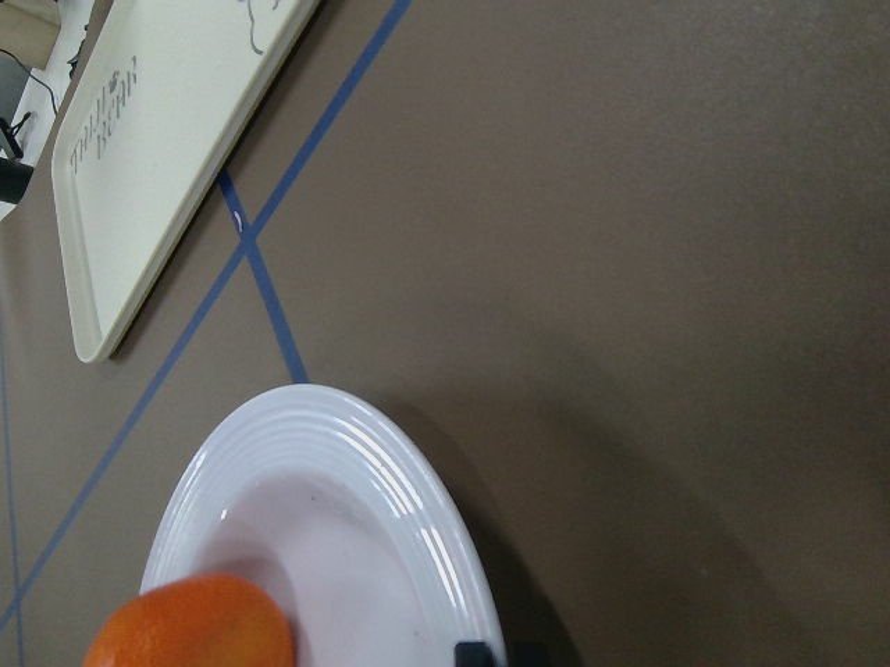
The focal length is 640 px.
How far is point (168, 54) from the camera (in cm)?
44.7
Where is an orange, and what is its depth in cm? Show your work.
Position in the image: (205, 619)
Edges: (107, 620), (287, 620)
Span in the image = 287 - 107 = 180 px
Physical span: about 5.7 cm
Distance from the camera = focal length * physical span / span in the image = 640 * 5.7 / 180 = 20.3 cm
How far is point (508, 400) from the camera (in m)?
0.208
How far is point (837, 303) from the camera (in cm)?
14.8
